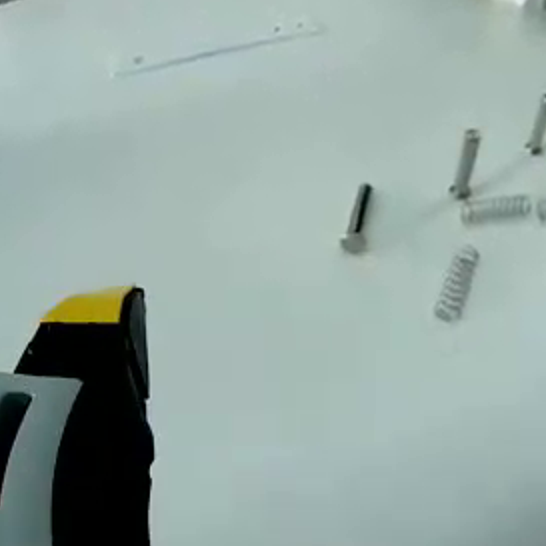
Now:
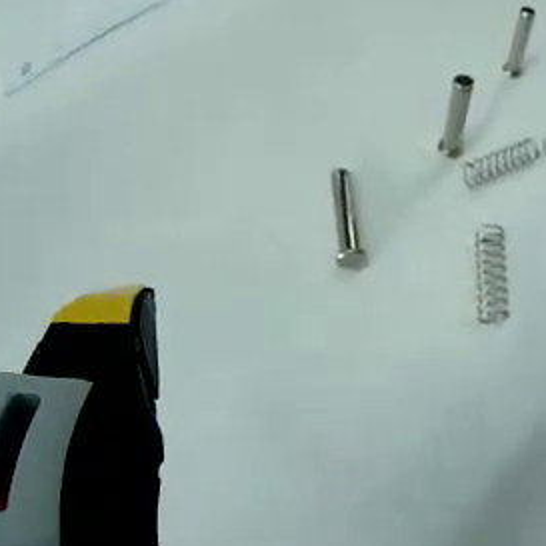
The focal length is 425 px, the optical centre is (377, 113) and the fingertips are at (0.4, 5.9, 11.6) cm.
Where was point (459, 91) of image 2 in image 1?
[468, 141]
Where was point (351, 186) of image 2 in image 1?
[371, 199]
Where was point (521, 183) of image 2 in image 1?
[508, 228]
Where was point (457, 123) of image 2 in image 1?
[465, 169]
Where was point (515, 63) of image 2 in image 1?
[535, 142]
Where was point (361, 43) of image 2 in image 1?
[416, 107]
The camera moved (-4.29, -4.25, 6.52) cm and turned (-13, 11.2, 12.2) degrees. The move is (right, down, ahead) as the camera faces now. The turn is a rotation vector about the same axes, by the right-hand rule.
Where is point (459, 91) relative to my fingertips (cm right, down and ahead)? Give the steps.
In image 1: (468, 141)
Lens distortion: small
With the camera's turn undone = (468, 141) rotated by (13, -11.2, -12.2) degrees = (378, 34)
Disparity in x = 378 - 459 = -81 px
Pixels from centre = 378 - 377 = 1 px
Depth = (focal length * move right - pixels from centre * move ahead) / disparity = (425 * (-4.29) - 1 * 6.52) / (-81) = (-1823.25 - 6.52) / (-81) = -1829.77 / (-81) = 22.6 cm
Right of the camera = (x - centre x) * depth / focal length = (459 - 377) * 22.6 / 425 = 4.4 cm
Down from the camera = (y - centre y) * depth / focal length = (91 - 113) * 22.6 / 425 = -1.2 cm
From the fingertips = (right, down, depth) - fingertips = (4.4, -1.2, 22.6) - (0.4, 5.9, 11.6) = (4.0, -7.1, 11.0) cm
If I closed now, would that point be between the fingertips? no
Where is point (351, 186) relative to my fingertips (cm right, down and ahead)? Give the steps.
In image 1: (371, 199)
Lens distortion: small
With the camera's turn undone = (371, 199) rotated by (13, -11.2, -12.2) degrees = (296, 111)
Disparity in y = 111 - 186 = -75 px
Pixels from centre = 111 - 113 = -2 px
Depth = (focal length * move down - pixels from centre * move ahead) / disparity = (425 * (-4.25) - (-2) * 6.52) / (-75) = (-1806.25 - (-13.04)) / (-75) = -1793.21 / (-75) = 23.9 cm
Right of the camera = (x - centre x) * depth / focal length = (351 - 377) * 23.9 / 425 = -1.5 cm
Down from the camera = (y - centre y) * depth / focal length = (186 - 113) * 23.9 / 425 = 4.1 cm
From the fingertips = (right, down, depth) - fingertips = (-1.5, 4.1, 23.9) - (0.4, 5.9, 11.6) = (-1.9, -1.8, 12.3) cm
If I closed now, would that point be between the fingertips? no
